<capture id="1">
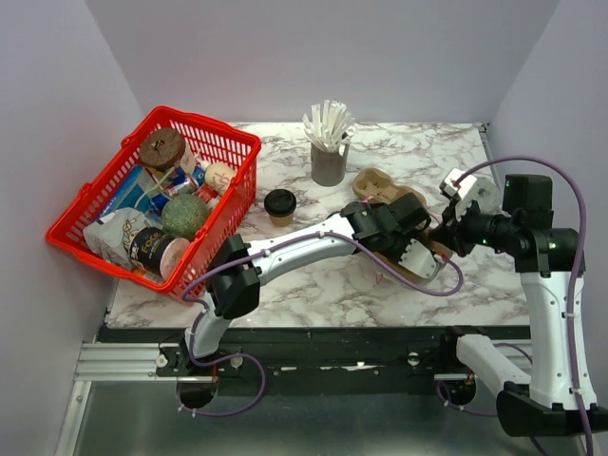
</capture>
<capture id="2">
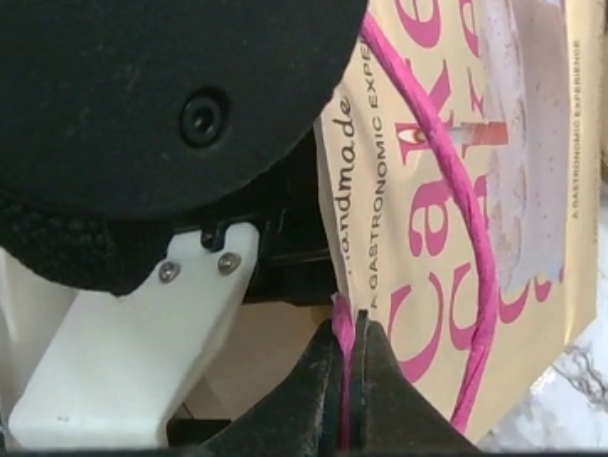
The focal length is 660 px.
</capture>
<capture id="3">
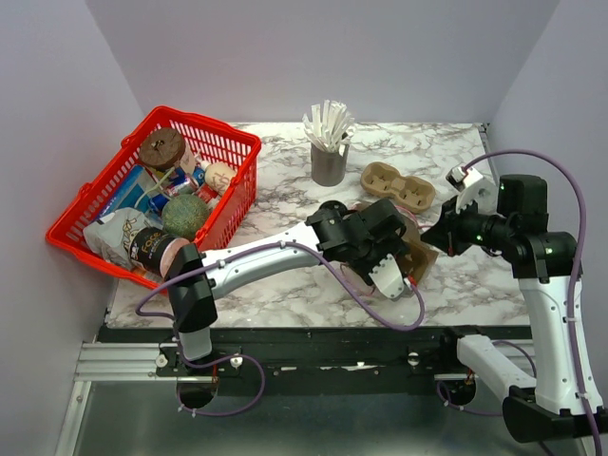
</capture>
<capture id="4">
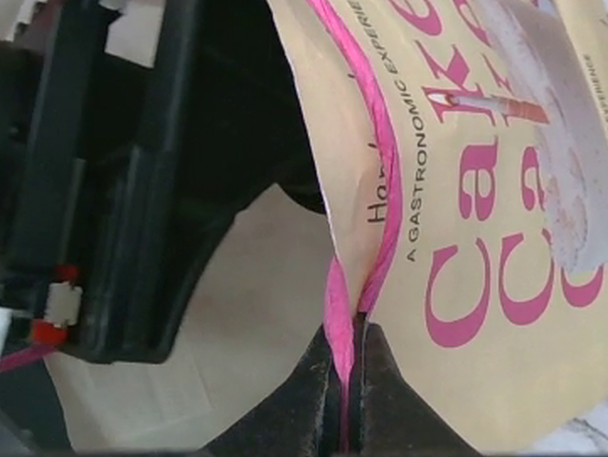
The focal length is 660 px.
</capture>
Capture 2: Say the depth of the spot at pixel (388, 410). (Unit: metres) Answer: 0.091 m
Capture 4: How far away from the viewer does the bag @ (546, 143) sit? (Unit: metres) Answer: 0.214 m
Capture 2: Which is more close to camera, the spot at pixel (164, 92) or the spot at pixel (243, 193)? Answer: the spot at pixel (164, 92)
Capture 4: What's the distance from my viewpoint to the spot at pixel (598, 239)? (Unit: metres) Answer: 0.234 m
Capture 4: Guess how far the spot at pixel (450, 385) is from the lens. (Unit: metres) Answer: 0.168 m
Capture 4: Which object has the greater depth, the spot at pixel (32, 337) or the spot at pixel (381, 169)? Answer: the spot at pixel (32, 337)
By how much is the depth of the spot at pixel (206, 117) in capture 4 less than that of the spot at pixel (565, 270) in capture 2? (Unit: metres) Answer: 0.096 m
